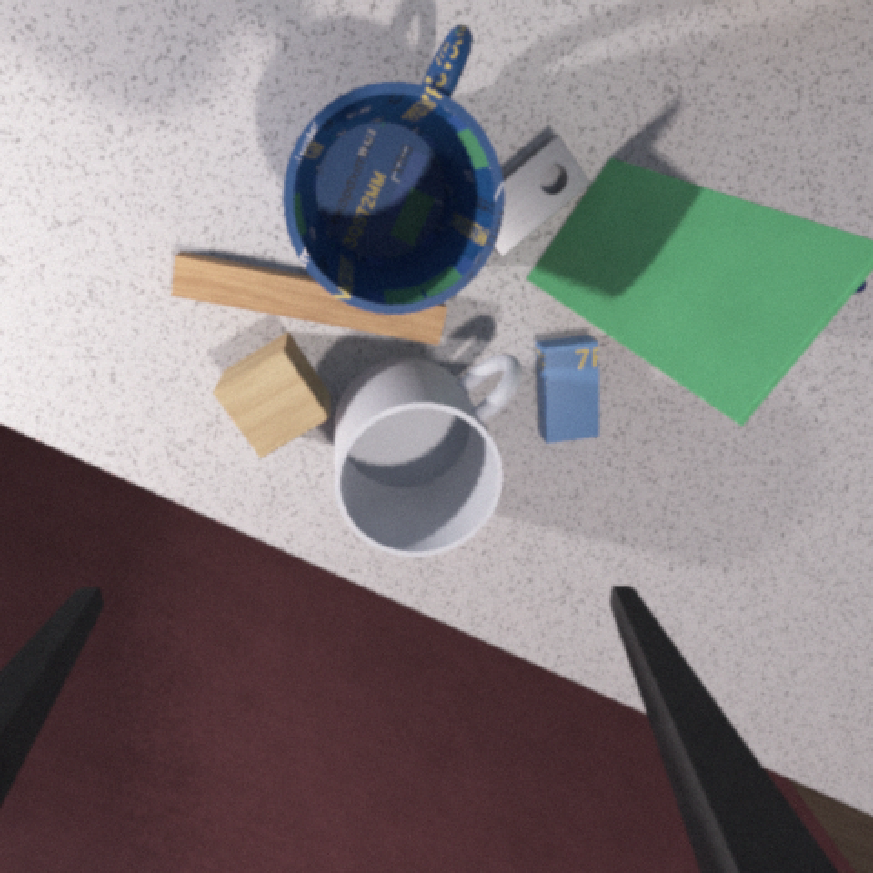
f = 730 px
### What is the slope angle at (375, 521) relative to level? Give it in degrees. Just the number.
90

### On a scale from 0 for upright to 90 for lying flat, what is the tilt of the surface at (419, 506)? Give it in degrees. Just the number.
0

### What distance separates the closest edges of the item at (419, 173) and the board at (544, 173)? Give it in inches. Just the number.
0.3

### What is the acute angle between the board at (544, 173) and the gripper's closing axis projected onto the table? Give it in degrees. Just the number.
39

